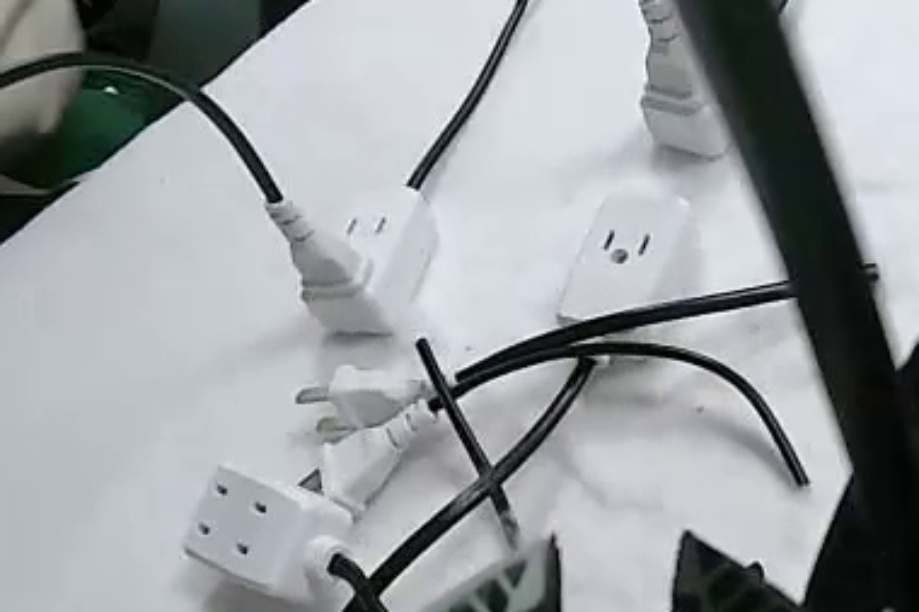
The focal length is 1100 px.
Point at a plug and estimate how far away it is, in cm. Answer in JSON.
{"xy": [262, 533], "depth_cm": 27.4}
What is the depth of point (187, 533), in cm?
28.1
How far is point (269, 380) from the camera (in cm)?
32.1
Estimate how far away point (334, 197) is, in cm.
35.2
